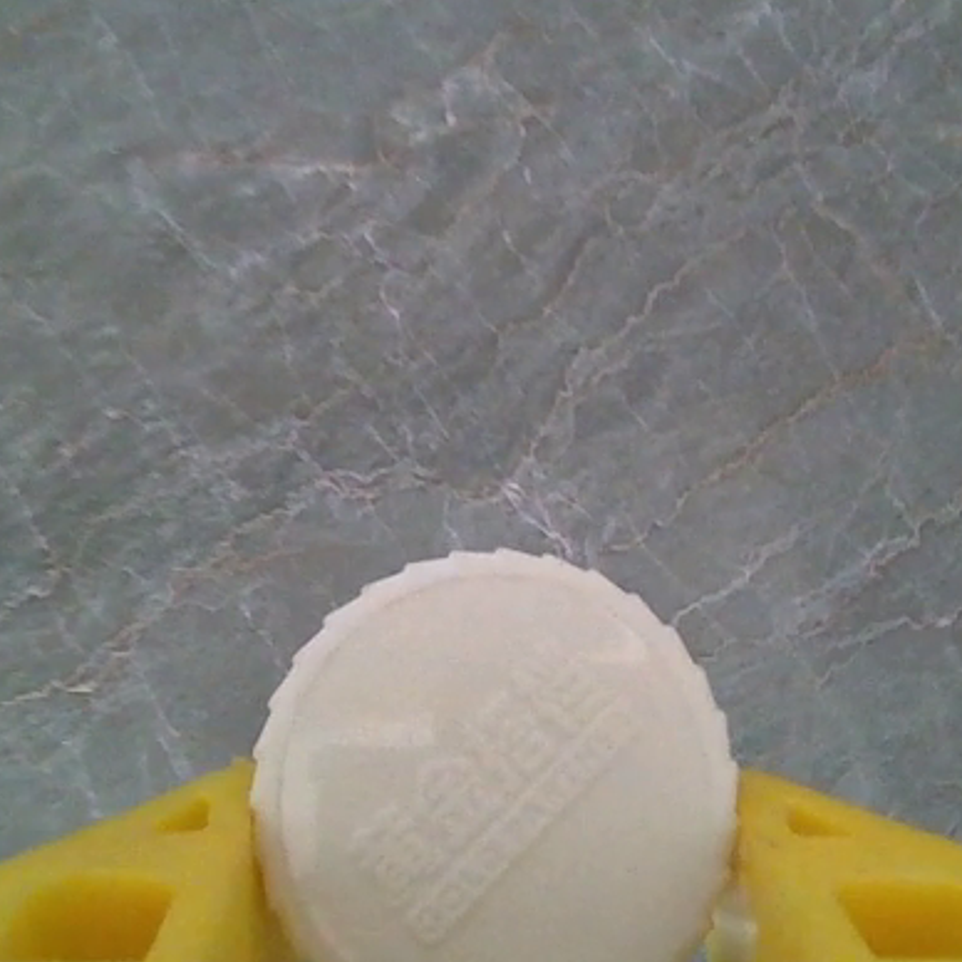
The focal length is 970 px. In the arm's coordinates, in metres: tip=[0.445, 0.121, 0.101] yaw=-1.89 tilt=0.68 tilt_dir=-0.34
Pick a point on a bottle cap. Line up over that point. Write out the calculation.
Bottle cap: at (494, 784)
Spot straight below the gripper: (512, 825)
Offset right in the image ≈ -0.002 m
Offset up in the image ≈ 0.005 m
Image right, in the arm's axes = (cos(yaw), sin(yaw)) = (cos(-1.89), sin(-1.89)) = (-0.314, -0.949)
Image up, in the arm's axes = (-sin(yaw), cos(yaw)) = (0.949, -0.314)
Move = offset right × image right + offset up × image up = -0.002 × (-0.314, -0.949) + 0.005 × (0.949, -0.314) = (0.005, 0.000) m
Goal = tip + move = (0.445, 0.121) + (0.005, 0.000) = (0.450, 0.121) m
Length of the move = √(0.005² + 0.000²) = 0.005 m
Lined up before the move (within 0.02 m)? 0.005 < 0.02, so yes
